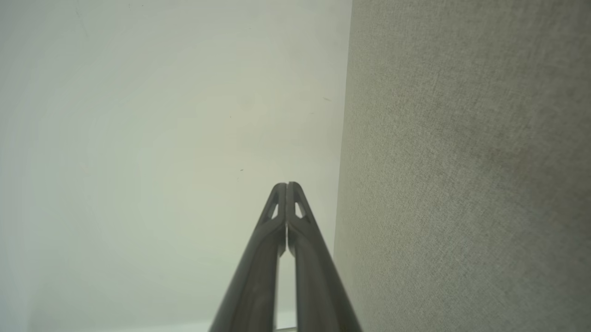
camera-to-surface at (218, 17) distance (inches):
16.6
